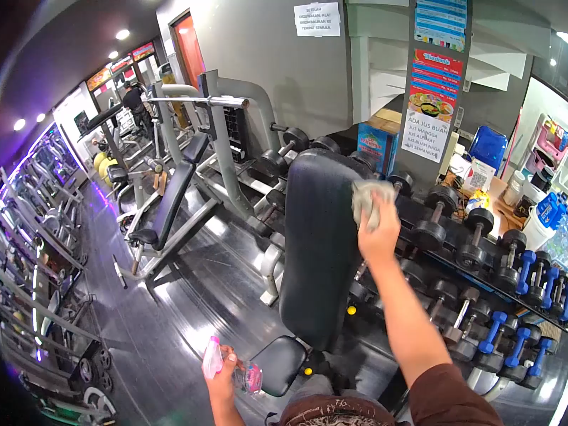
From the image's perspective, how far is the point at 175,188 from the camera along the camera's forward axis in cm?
191.3

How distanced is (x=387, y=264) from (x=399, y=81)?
4.522 ft

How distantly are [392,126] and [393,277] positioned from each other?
126.7cm

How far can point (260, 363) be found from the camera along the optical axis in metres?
0.90

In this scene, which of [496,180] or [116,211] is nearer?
[496,180]

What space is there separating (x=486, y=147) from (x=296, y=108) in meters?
1.93

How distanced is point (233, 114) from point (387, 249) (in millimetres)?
2090

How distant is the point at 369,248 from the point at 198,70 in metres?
3.80

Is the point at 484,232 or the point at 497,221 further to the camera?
the point at 497,221

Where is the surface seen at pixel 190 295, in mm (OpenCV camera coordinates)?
(-879, 745, 1789)

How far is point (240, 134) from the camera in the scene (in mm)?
2156

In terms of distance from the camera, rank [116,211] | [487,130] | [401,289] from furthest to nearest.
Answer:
[116,211], [487,130], [401,289]

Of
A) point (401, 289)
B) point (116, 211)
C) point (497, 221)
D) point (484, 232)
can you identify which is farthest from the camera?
point (116, 211)

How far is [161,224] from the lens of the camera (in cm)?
185.7

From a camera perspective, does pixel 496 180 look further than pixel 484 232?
Yes

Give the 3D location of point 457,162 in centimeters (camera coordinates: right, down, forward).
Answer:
(107.6, -32.9, 102.9)

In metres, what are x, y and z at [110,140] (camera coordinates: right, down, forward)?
(-2.907, -1.163, 2.602)

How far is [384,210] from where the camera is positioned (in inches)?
14.43

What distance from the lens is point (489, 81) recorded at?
905 millimetres

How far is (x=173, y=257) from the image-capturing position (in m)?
2.09

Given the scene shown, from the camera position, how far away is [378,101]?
1298 mm

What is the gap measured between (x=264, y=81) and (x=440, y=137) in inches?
57.68

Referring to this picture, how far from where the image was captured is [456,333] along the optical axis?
573 mm
